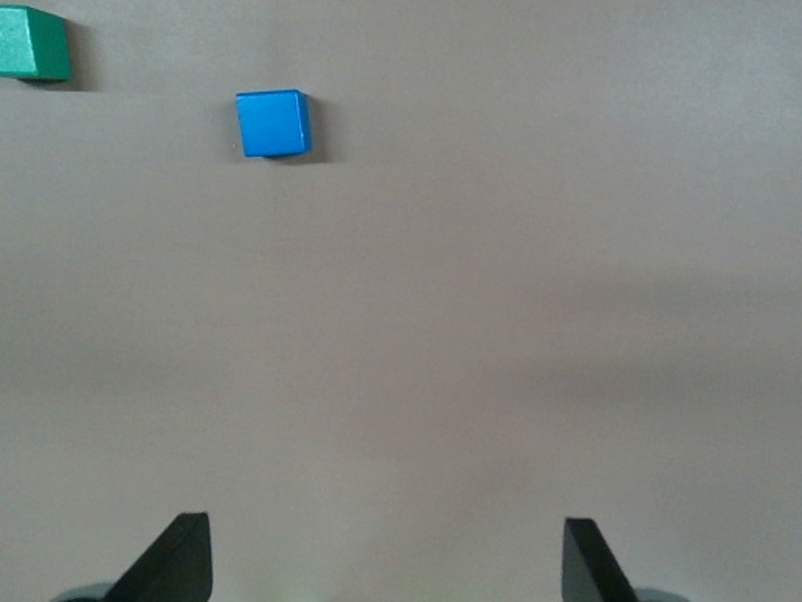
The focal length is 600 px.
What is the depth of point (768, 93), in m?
0.54
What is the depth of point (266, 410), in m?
0.60
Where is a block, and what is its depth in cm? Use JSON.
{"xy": [14, 39], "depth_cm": 45.6}
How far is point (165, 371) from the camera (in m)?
0.59
